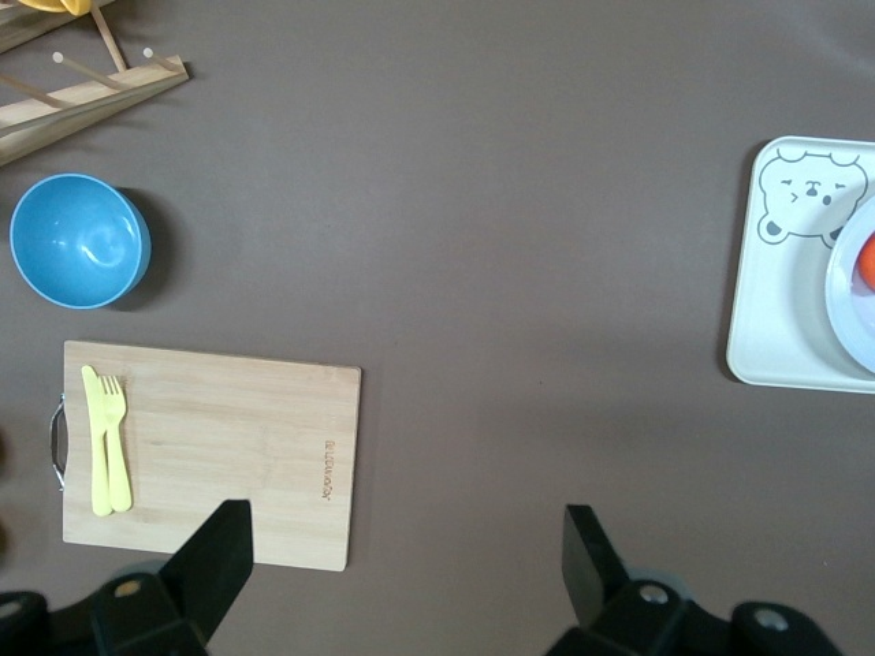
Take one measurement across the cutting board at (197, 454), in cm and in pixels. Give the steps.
Actual span ≈ 32.4 cm
Opposite edges: (69, 442), (353, 469)
Span in pixels = √((353 − 69)² + (469 − 442)²) = 285 px
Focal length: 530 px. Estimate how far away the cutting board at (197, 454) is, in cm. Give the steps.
Depth = focal length × actual span / span in pixels = 530 × 32.4 / 285 = 60.3 cm
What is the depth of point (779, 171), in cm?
56.5
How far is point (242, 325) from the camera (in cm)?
58.9
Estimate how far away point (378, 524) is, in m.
0.613
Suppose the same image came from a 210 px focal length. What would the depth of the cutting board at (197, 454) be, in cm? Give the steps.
Depth = focal length × actual span / span in pixels = 210 × 32.4 / 285 = 23.9 cm
